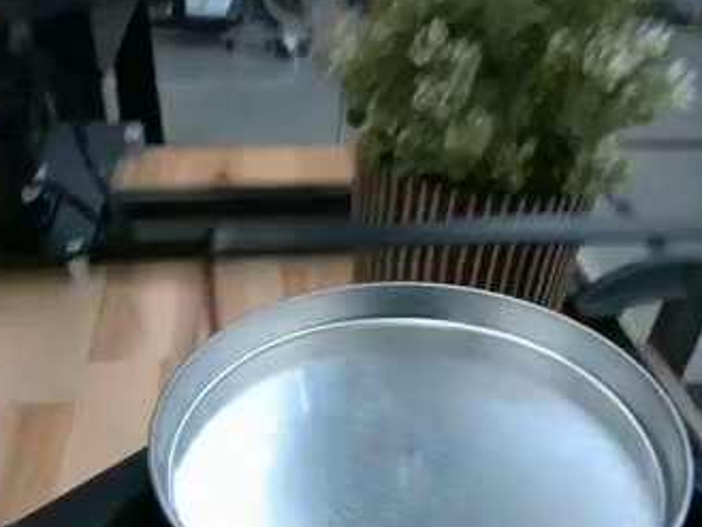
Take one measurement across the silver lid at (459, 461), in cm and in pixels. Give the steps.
True size: about 7.1 cm
Edge pixels: (152, 461), (690, 461)
Apparent size = 690 - 152 = 538 px
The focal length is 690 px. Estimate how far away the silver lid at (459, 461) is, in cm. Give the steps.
Depth = focal length * true size / apparent size = 690 * 7.1 / 538 = 9.1 cm
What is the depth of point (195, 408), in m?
0.105
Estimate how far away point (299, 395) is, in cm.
10.7
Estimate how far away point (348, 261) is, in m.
0.487
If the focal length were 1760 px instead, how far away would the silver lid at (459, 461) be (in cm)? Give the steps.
Depth = focal length * true size / apparent size = 1760 * 7.1 / 538 = 23.2 cm
